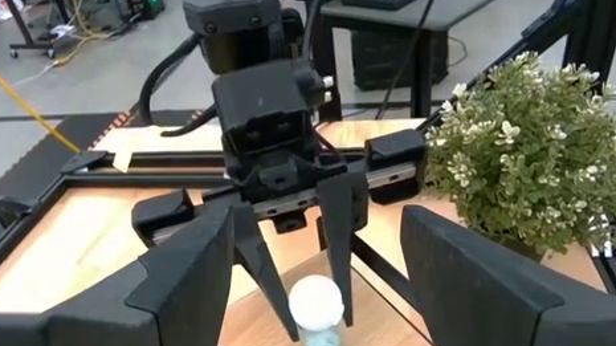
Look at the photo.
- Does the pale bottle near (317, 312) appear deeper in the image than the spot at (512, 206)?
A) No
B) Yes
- A
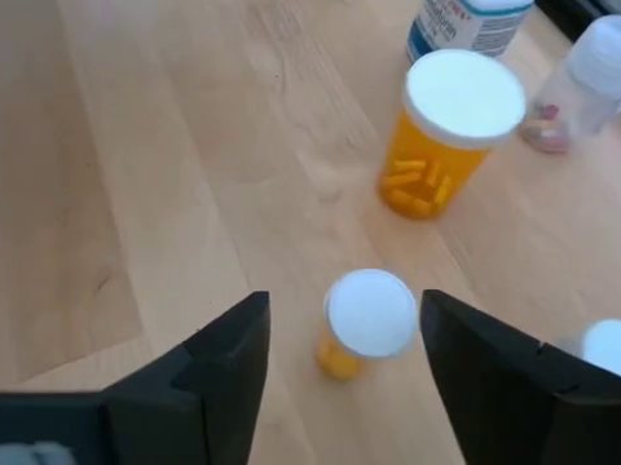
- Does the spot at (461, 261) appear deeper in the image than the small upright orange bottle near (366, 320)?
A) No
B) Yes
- B
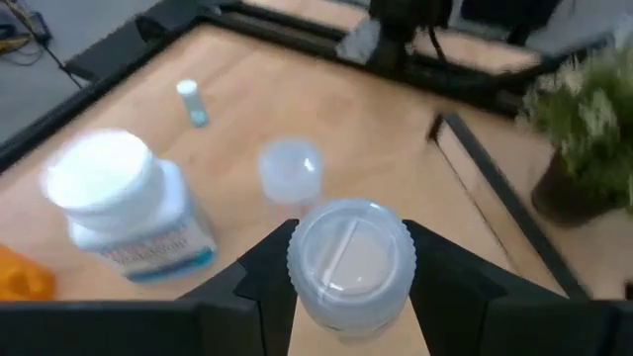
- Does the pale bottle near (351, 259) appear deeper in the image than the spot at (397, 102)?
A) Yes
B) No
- B
